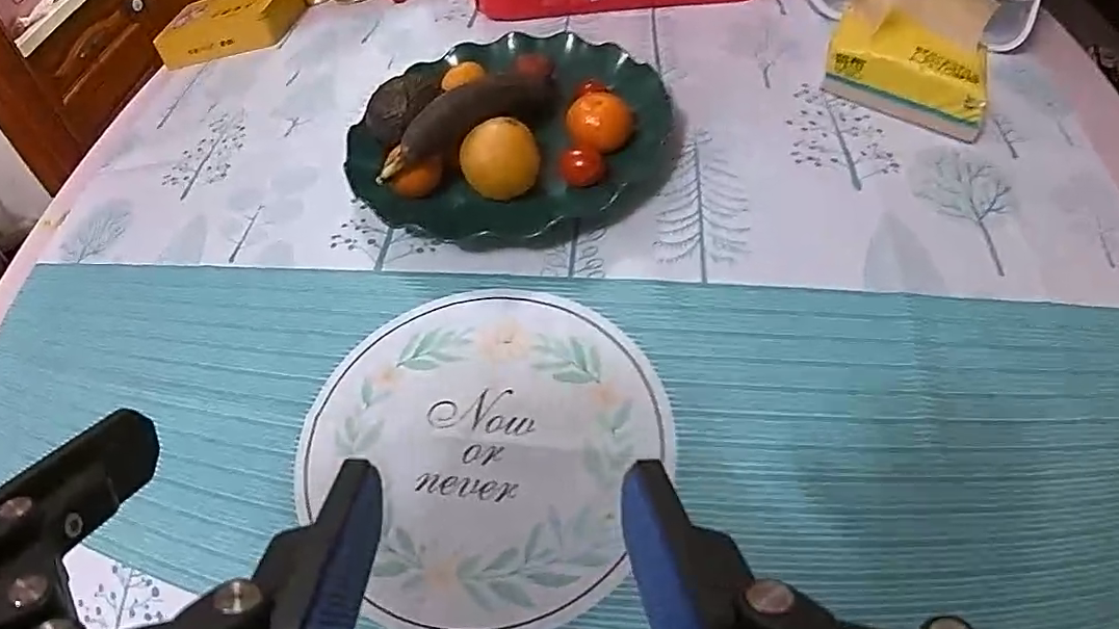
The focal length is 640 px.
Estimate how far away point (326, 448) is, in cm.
34.0
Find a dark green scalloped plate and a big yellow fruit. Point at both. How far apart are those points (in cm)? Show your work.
Dark green scalloped plate: at (454, 215), depth ≈ 42.1 cm
Big yellow fruit: at (500, 154), depth ≈ 39.7 cm
Difference in the image plane ≈ 4.7 cm
Depth difference = 42.1 − 39.7 = 2.4 cm
Total distance = √(difference in the image plane² + depth difference²) = √(4.7² + 2.4²) = 5.3 cm
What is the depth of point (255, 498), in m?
0.328
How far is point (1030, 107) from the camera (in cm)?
39.7
